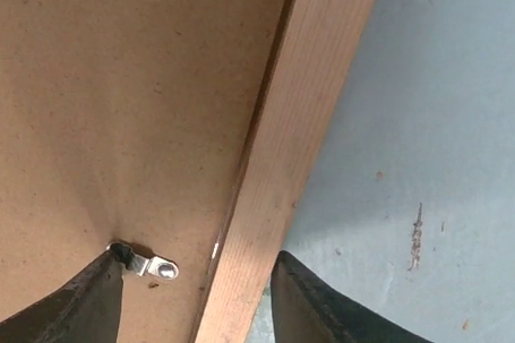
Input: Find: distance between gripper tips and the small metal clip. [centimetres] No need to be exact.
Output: Roughly 2 cm.
